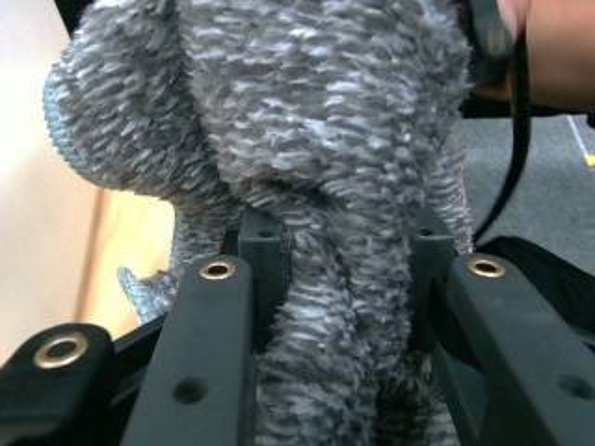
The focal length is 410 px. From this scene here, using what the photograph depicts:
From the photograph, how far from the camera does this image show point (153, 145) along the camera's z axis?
10.0 cm

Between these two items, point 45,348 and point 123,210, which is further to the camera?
point 123,210

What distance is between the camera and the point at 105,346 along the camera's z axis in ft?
0.207

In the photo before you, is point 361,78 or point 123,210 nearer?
point 361,78

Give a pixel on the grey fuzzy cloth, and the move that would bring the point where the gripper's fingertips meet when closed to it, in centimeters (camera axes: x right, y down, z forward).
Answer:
(320,140), offset (-0.2, -1.2, -2.8)

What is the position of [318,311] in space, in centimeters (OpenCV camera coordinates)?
(0.4, 1.8, 8.1)

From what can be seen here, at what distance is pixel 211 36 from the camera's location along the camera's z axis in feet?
0.272

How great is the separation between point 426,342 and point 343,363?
0.066ft

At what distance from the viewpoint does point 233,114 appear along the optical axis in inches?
3.43

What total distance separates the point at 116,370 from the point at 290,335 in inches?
1.24

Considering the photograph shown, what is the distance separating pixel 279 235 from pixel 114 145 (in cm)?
4.7

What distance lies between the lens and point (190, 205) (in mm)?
113

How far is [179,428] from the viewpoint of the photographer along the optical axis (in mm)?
47

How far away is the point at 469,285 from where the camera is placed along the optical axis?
0.236 ft

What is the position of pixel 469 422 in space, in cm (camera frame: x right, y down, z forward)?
(2.7, 3.2, 6.3)

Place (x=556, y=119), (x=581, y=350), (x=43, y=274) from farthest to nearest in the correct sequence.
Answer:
(x=556, y=119)
(x=43, y=274)
(x=581, y=350)

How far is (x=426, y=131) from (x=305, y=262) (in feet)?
0.121

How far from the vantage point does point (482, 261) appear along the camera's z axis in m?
0.079
